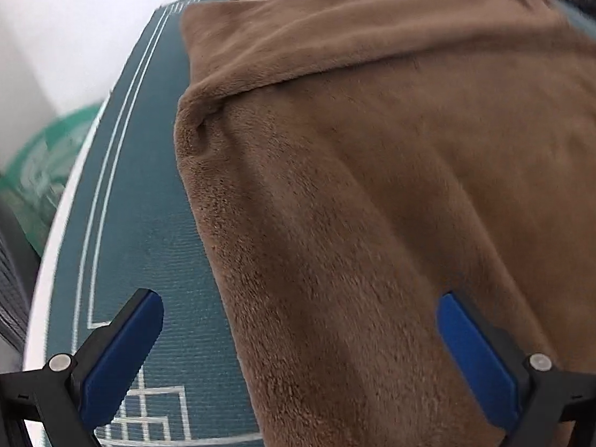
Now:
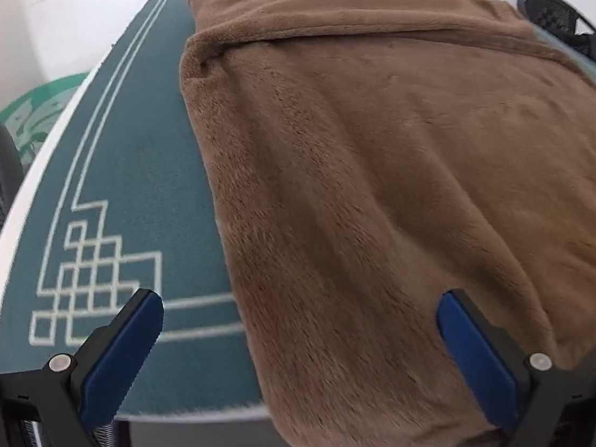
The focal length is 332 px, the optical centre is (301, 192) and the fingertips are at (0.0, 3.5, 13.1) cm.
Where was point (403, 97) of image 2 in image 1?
[437, 153]
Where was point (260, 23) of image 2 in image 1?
[260, 67]
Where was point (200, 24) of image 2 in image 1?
[195, 70]
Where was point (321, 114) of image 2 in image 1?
[341, 191]
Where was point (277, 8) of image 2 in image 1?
[278, 43]
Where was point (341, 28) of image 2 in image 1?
[355, 57]
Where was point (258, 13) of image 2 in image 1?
[257, 53]
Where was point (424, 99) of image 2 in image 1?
[462, 152]
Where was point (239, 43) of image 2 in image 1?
[239, 93]
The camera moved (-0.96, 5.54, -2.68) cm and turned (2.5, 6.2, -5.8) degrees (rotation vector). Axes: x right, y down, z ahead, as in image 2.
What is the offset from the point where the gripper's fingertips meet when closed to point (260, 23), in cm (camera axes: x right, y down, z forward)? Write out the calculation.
Same point in image 1: (260, 67)
Lens distortion: too large to triangulate
Depth ~ 24.2 cm
Right of the camera ~ -3.3 cm
Down from the camera ~ -13.7 cm
From the fingertips = (right, down, depth) - fingertips = (-3.3, -13.7, 24.2) - (0.0, 3.5, 13.1) = (-3.3, -17.2, 11.1) cm
Between the fingers? no
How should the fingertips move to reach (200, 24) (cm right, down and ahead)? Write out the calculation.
Same point in image 1: (195, 70)
Lens distortion: too large to triangulate
Depth ~ 25.9 cm
Right of the camera ~ -9.0 cm
Down from the camera ~ -15.0 cm
From the fingertips = (right, down, depth) - fingertips = (-9.0, -15.0, 25.9) - (0.0, 3.5, 13.1) = (-9.0, -18.5, 12.8) cm
Between the fingers? no
